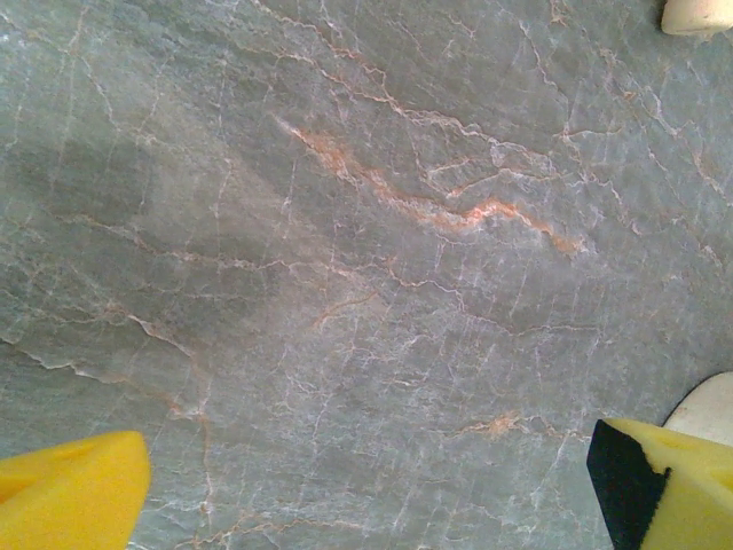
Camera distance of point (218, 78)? 13.8 centimeters, roughly.
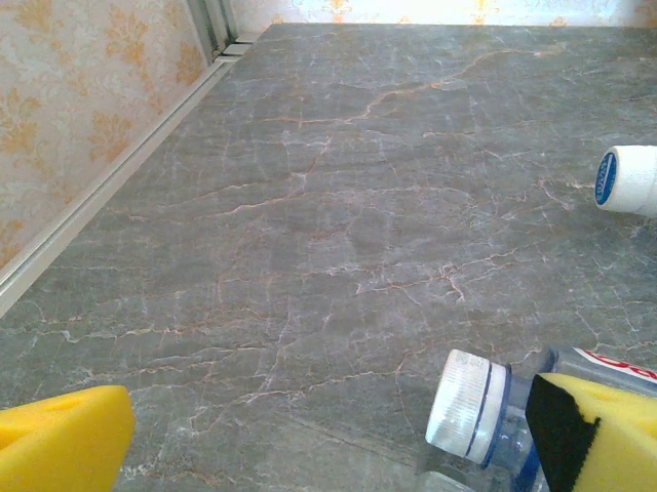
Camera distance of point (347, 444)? 15.4 centimeters, roughly.
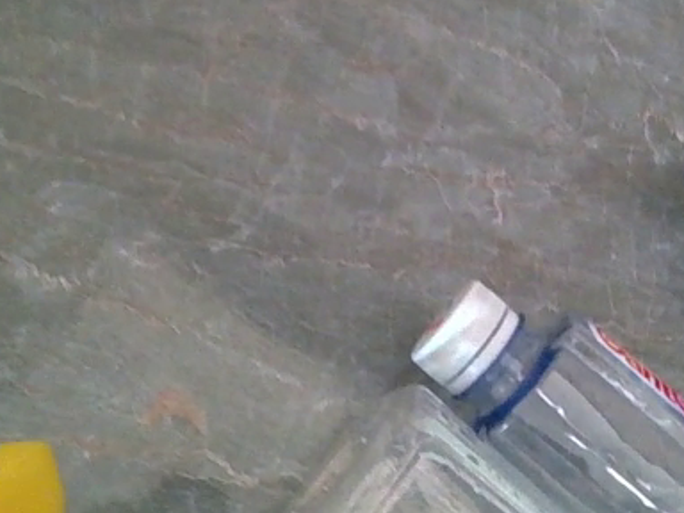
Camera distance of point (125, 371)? 21.9 centimeters, roughly.
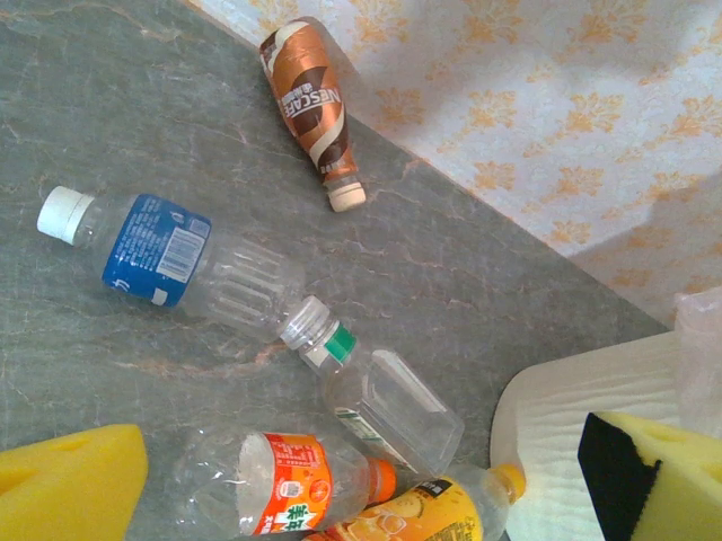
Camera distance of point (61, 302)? 27.7 centimeters, roughly.
